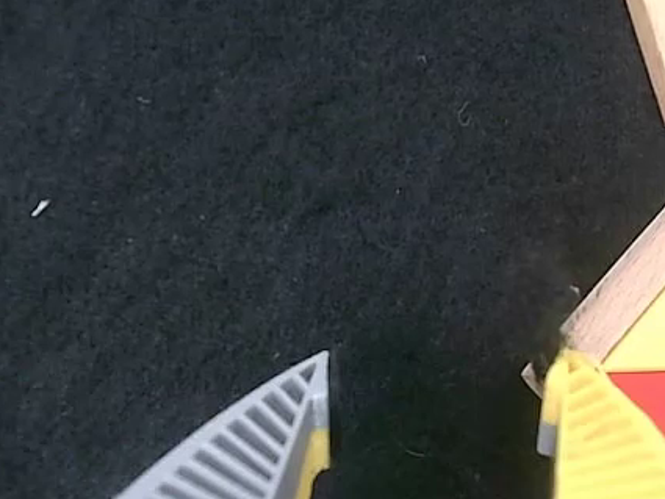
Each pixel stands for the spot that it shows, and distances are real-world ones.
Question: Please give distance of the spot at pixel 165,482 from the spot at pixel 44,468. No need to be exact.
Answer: Approximately 60 mm

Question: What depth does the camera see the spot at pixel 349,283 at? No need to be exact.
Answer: Approximately 160 mm

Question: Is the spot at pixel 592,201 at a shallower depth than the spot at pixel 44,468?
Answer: No

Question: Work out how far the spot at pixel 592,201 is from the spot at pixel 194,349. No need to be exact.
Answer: Approximately 99 mm

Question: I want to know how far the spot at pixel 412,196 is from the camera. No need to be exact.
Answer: Approximately 164 mm

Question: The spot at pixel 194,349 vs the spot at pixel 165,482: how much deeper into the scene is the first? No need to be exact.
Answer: Approximately 54 mm

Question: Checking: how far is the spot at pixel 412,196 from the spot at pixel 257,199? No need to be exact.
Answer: Approximately 35 mm

